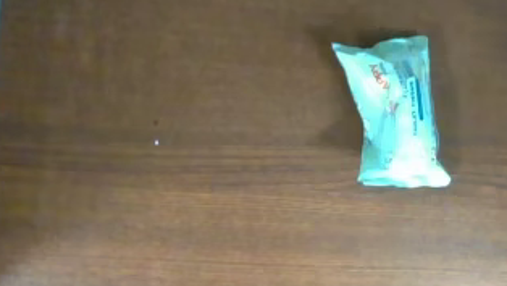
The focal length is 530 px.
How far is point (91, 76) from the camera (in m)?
0.410
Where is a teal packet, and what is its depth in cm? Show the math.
Position in the image: (388, 68)
Endpoints: (380, 43), (403, 187)
Size in the image = sqrt((403 - 380)^2 + (187 - 43)^2) = 146 px
True size ≈ 11.4 cm
Distance = focal length * true size / size in the image = 530 * 11.4 / 146 = 41.4 cm
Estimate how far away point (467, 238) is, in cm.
44.5
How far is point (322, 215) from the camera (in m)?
0.430
